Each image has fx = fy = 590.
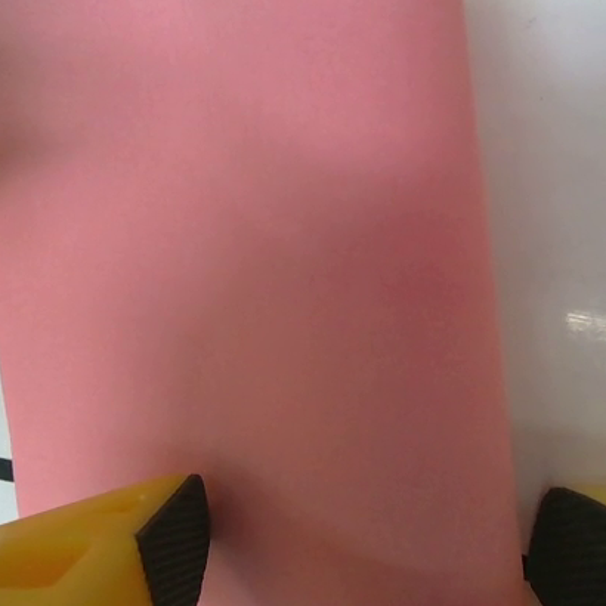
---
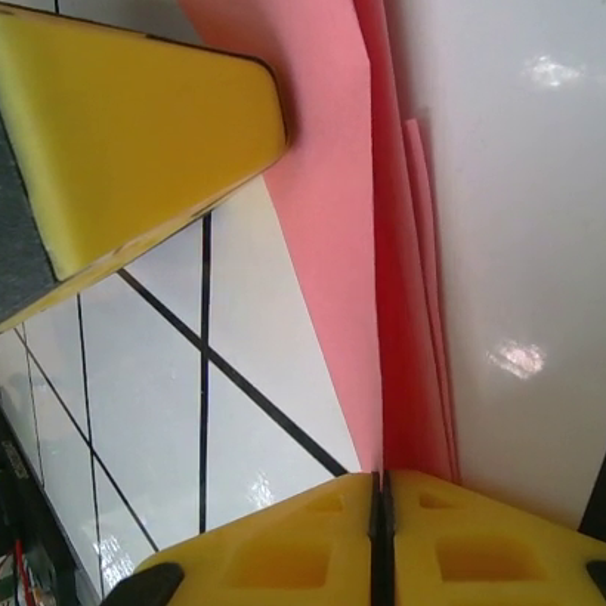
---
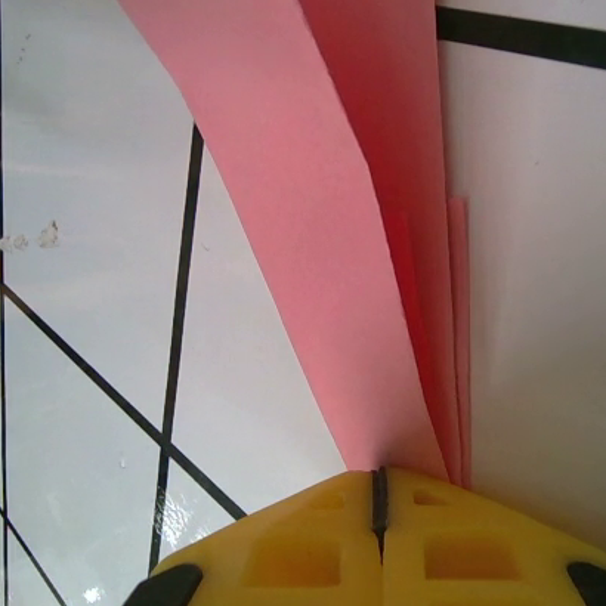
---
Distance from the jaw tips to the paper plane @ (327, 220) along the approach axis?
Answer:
Estimated 16 millimeters.
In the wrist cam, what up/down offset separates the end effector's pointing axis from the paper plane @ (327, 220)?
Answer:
Shift 42 millimeters up to line up.
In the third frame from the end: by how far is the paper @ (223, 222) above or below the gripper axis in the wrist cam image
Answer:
Shift 42 millimeters up to line up.
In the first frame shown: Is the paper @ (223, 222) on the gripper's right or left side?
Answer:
Confirmed: left.
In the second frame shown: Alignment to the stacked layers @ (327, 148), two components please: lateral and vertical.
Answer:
Shift it 9 millimeters left and 51 millimeters up.
